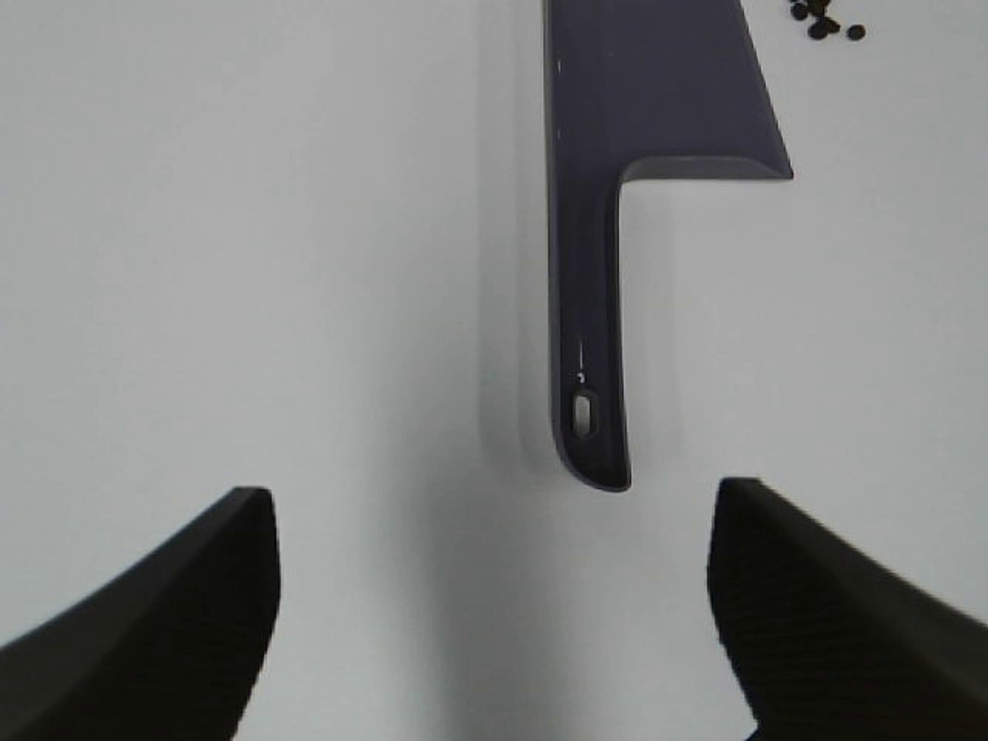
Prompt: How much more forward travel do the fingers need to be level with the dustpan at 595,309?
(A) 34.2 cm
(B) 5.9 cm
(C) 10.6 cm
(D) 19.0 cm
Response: (D)

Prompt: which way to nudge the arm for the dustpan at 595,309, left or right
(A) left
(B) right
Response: (B)

